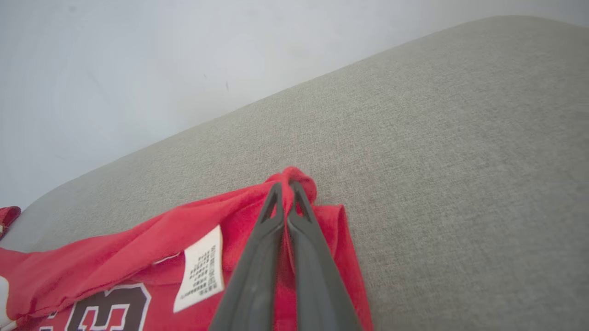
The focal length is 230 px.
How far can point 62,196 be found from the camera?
387 millimetres

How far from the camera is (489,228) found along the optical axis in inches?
4.38

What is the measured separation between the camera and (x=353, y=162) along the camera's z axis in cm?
17.1

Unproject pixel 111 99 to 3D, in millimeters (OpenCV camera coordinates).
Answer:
(-428, -191, 512)

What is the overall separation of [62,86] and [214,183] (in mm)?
576

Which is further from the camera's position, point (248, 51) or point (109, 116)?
point (109, 116)

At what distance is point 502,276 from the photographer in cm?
9.7

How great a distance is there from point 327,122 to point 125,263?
0.203 metres

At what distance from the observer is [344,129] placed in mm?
202

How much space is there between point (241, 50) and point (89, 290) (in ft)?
1.457

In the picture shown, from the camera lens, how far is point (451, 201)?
0.415 ft

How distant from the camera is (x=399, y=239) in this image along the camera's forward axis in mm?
123

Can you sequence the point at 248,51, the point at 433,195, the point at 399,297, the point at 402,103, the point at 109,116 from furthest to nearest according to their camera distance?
the point at 109,116, the point at 248,51, the point at 402,103, the point at 433,195, the point at 399,297

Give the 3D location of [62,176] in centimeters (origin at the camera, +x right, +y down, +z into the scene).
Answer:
(-73.3, -1.3, 68.2)

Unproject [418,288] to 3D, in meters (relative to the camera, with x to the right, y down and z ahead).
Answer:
(0.059, 0.051, 0.106)

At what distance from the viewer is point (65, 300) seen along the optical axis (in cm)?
17.2

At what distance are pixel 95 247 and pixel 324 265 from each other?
0.749 ft

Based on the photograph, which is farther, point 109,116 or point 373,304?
point 109,116

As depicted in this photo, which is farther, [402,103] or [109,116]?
[109,116]

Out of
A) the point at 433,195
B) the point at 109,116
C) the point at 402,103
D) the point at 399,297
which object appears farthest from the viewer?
the point at 109,116

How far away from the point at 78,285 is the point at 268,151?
0.196 metres

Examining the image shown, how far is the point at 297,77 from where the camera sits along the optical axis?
0.476 m

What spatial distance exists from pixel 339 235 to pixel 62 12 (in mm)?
643
